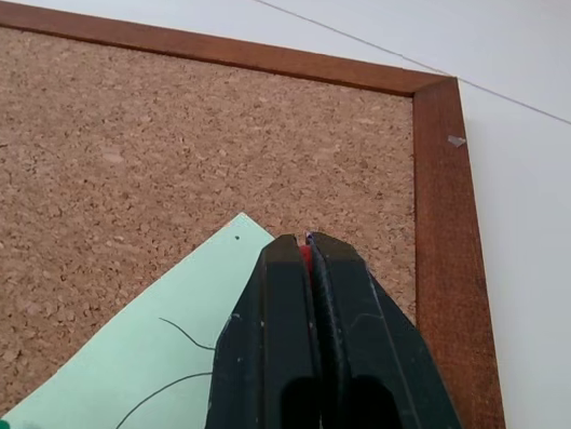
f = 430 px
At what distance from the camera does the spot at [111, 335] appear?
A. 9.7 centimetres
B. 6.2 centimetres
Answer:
A.
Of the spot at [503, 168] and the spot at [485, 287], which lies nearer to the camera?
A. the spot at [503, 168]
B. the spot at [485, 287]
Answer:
B.
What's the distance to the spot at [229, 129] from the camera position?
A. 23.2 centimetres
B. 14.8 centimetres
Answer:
B.
